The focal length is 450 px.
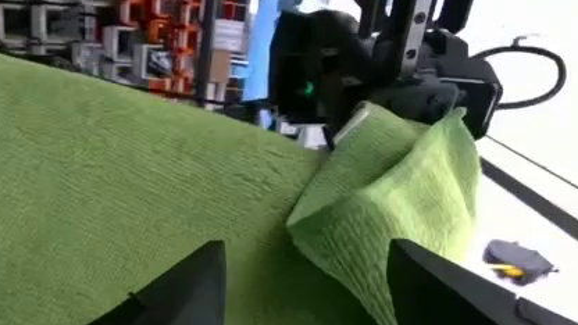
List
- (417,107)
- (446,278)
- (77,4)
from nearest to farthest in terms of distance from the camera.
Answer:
1. (446,278)
2. (417,107)
3. (77,4)

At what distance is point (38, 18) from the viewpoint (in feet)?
5.88

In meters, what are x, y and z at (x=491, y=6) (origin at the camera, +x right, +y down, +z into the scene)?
(1.293, -1.001, 2.993)

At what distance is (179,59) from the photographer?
6.550ft

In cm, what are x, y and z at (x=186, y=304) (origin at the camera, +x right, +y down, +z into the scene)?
(-1.6, 2.3, 7.0)

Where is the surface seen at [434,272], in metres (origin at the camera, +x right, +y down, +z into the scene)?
(0.027, 0.021, 0.085)

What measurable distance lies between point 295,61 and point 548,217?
1.40m

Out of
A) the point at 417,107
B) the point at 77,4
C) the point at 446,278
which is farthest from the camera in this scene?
the point at 77,4

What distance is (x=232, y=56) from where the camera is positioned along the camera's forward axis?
2093mm

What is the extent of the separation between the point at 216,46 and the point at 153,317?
2.08 m

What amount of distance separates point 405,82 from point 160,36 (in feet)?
6.16

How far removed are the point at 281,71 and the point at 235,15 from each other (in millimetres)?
1779

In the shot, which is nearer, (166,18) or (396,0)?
(396,0)

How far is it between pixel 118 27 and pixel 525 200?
171.4cm

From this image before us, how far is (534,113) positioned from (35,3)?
2.52 m

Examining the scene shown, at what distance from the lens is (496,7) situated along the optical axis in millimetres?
2958

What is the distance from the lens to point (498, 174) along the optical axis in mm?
1731

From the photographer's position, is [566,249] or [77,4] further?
[77,4]

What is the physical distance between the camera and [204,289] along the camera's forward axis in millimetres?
81

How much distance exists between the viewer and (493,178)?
173.8 cm

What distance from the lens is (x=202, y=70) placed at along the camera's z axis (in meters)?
2.04

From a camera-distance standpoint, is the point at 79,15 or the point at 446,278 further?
the point at 79,15

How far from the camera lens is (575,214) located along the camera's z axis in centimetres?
139.7
